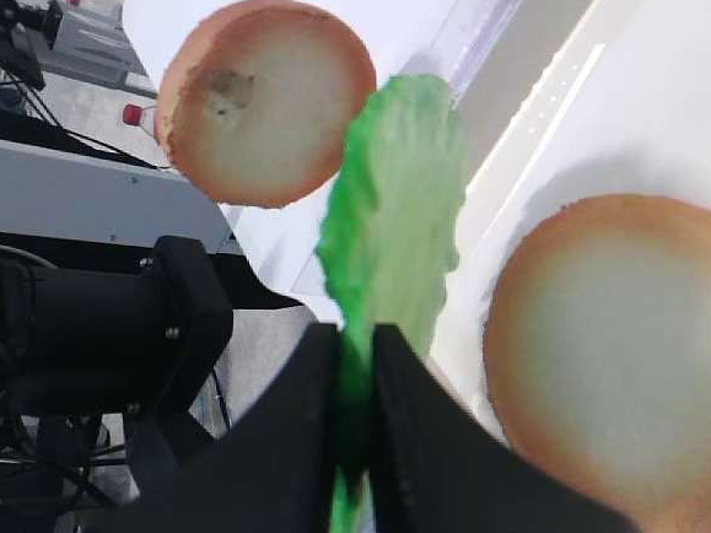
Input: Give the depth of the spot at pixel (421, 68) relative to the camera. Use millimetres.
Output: That's 275 mm.
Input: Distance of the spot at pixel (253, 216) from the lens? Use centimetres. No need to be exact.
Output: The spot at pixel (253, 216) sits about 37 cm away.
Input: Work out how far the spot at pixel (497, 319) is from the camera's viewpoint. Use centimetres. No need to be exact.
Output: The camera is 21 cm from the spot at pixel (497, 319).
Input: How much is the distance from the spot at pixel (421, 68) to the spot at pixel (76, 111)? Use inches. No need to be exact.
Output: I'd say 162 in.
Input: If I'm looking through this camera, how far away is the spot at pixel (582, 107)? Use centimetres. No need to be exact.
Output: It's roughly 21 cm from the lens.
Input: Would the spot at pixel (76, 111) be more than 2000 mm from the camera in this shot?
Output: Yes.
